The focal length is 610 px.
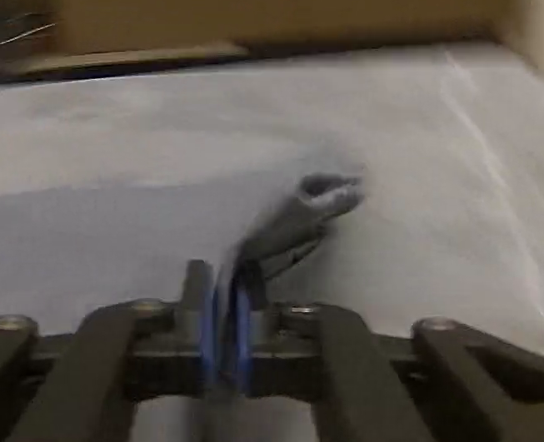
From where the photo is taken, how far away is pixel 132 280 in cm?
31.1

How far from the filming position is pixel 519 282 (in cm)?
29.5

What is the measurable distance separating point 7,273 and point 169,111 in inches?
8.08

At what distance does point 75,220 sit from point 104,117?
0.138 metres

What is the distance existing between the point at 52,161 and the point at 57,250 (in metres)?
0.104

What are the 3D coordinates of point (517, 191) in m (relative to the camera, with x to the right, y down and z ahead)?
(0.151, -0.015, 0.365)

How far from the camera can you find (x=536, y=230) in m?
0.332

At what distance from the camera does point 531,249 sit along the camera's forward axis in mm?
317

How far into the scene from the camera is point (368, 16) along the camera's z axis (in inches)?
58.80

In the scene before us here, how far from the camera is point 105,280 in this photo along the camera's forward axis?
0.310 metres

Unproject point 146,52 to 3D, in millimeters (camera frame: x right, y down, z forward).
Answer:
(-304, -406, 1466)

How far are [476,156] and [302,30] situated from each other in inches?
45.98

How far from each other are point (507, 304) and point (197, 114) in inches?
10.94

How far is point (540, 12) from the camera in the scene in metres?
1.577

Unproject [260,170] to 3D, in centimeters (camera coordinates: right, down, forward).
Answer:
(-0.7, -3.2, 39.8)

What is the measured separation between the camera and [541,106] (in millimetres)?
462

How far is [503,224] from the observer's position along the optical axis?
33.8cm
